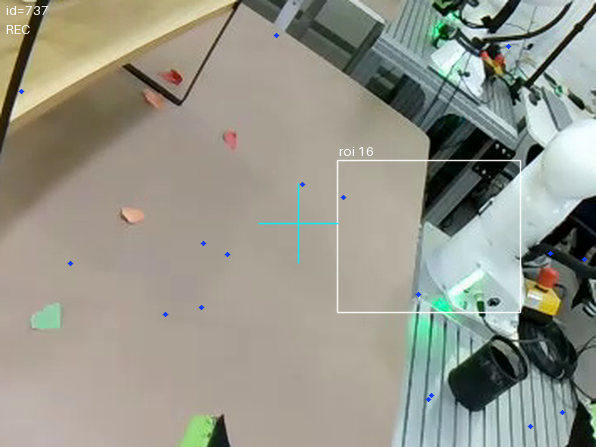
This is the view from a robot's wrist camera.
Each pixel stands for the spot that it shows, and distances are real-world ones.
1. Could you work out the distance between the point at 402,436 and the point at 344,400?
About 25.4 centimeters apart.
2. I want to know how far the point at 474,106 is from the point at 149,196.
Roughly 160.6 centimeters in a straight line.
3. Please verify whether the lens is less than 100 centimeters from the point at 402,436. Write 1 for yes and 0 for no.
1
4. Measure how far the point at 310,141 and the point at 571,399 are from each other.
Straight line: 71.6 centimeters.
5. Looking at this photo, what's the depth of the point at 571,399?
It's 106.6 centimeters away.
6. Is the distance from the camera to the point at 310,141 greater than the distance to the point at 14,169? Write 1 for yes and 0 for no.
1
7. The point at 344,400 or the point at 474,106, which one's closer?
The point at 344,400, by the look of it.
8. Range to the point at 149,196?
I'd say 62.8 centimeters.
